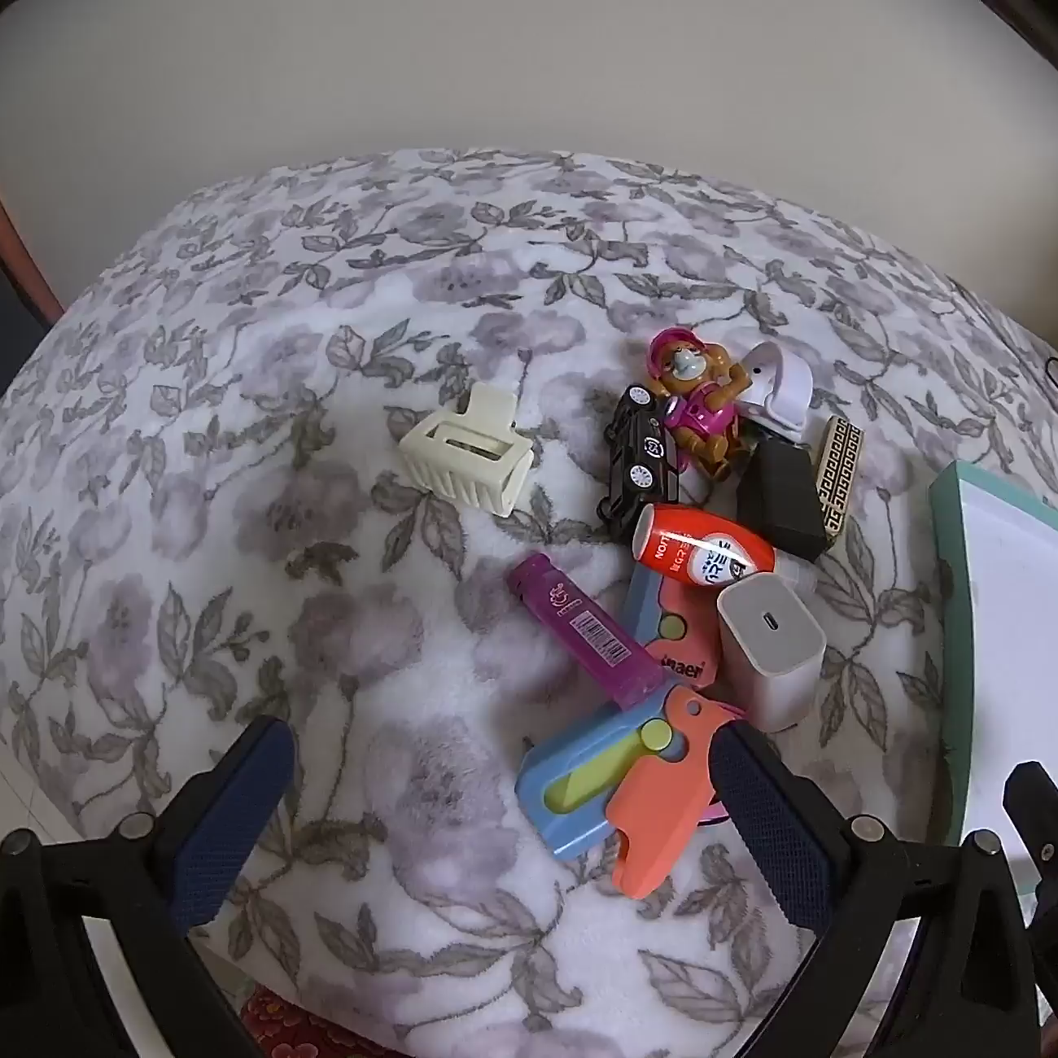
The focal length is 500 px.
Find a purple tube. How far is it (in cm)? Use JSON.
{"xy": [590, 633], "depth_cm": 17.0}
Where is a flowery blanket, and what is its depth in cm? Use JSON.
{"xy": [183, 538], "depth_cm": 23.7}
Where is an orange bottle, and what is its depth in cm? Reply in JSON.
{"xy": [693, 545], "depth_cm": 16.6}
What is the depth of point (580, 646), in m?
0.170
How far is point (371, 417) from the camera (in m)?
0.255
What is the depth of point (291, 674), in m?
0.204
